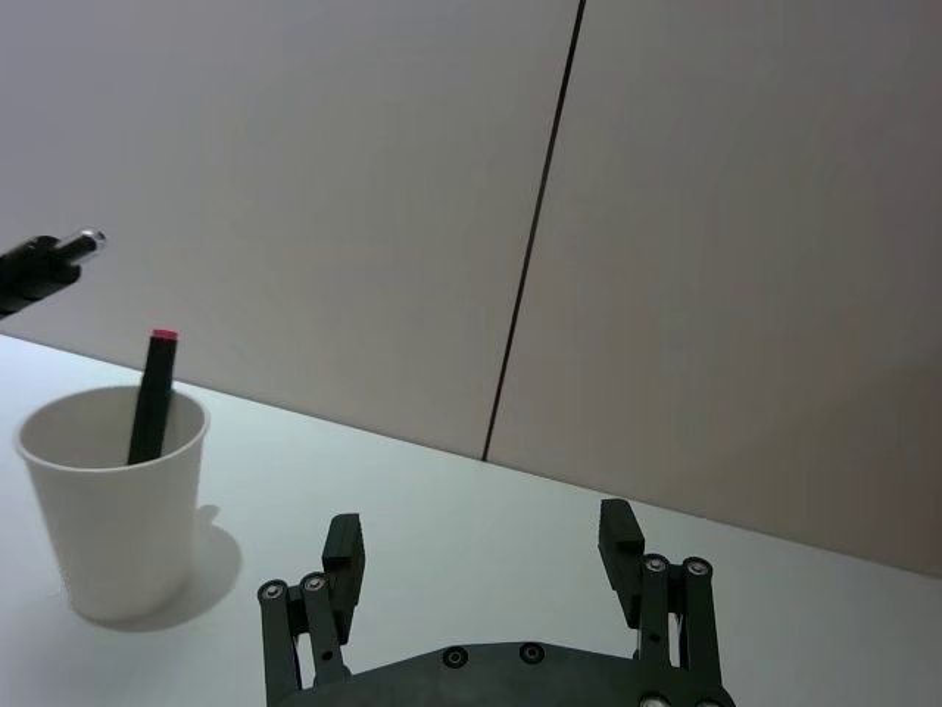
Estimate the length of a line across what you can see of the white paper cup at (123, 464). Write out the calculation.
Actual span ≈ 13.1 cm
Edges: (98, 389), (169, 598)
Span in pixels = √((169 - 98)² + (598 - 389)²) = 221 px
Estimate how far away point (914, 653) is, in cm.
42.1
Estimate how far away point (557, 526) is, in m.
0.481
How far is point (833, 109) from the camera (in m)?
0.386
